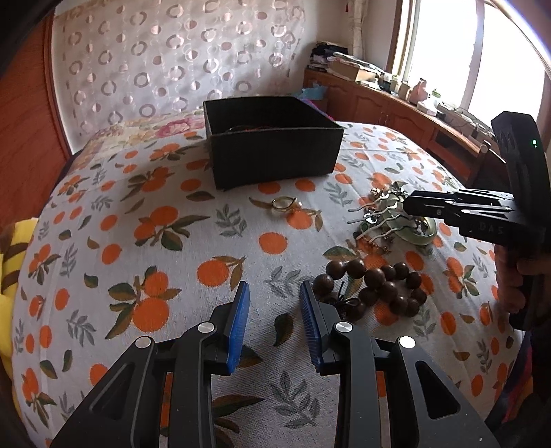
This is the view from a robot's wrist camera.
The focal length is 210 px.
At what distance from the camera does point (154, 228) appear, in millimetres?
Around 158 mm.
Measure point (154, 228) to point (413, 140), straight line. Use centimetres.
146.8 cm
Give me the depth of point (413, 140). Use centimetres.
Depth: 105.7 cm.
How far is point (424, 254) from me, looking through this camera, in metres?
I'd estimate 0.163 m.
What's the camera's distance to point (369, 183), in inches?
That's 8.8 in.
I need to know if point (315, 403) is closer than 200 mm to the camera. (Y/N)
Y
